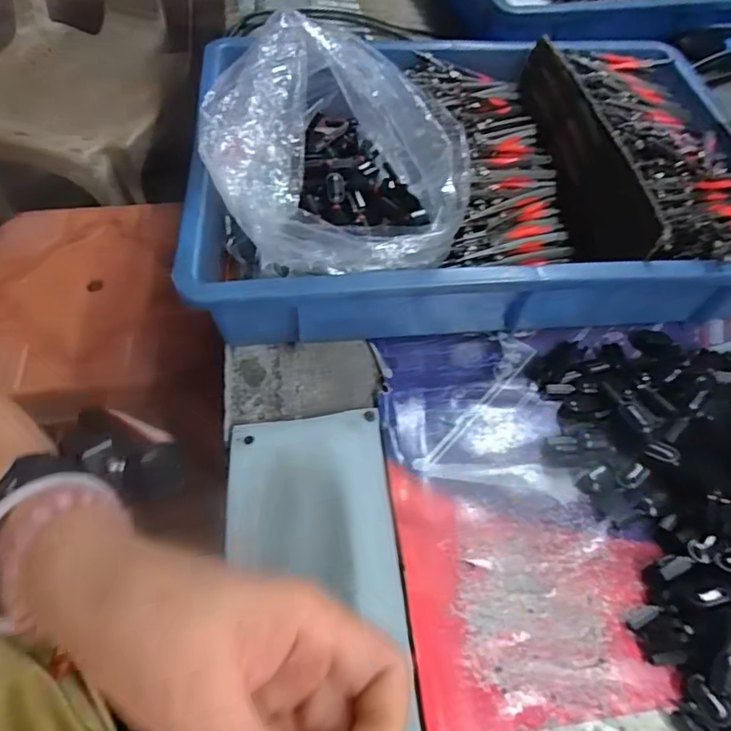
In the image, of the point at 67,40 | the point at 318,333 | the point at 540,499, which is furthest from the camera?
the point at 67,40

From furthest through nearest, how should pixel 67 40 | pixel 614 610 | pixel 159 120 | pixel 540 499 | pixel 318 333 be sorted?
1. pixel 67 40
2. pixel 159 120
3. pixel 318 333
4. pixel 540 499
5. pixel 614 610

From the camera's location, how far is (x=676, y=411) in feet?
1.147

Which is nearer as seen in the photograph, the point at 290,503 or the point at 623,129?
the point at 290,503

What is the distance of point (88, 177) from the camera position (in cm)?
90.5

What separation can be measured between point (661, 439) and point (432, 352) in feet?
0.513

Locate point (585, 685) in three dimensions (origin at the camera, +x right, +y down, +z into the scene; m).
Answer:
(0.113, 0.163, 0.293)

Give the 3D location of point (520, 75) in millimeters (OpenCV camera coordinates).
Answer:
(143, -266, 474)

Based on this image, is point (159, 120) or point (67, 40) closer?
point (159, 120)

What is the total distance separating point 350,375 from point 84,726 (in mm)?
247

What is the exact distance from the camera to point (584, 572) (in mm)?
321

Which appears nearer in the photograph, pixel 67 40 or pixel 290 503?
pixel 290 503

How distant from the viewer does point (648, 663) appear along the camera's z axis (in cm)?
29.9

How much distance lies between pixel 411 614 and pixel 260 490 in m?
0.108

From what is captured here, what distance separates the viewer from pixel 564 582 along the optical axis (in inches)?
12.47

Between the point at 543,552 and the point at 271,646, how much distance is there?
189mm

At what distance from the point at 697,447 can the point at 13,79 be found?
1220 millimetres

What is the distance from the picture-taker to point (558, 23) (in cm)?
53.4

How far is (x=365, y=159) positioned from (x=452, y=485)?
0.257 m

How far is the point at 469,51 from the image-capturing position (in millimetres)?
477

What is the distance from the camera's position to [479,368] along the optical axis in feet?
1.275

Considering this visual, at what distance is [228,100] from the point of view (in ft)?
1.176

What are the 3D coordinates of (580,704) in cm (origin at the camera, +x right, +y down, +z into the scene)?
(10.9, 16.9, 28.9)
